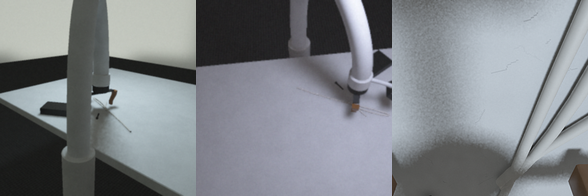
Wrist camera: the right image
the point at <520, 153> z-depth (centimetres) = 11
the point at <394, 47> z-depth (centimetres) = 8
the point at <401, 124> z-depth (centimetres) = 10
the point at <392, 166> z-depth (centimetres) = 13
the point at <395, 49> z-depth (centimetres) = 8
the point at <431, 153> z-depth (centimetres) = 12
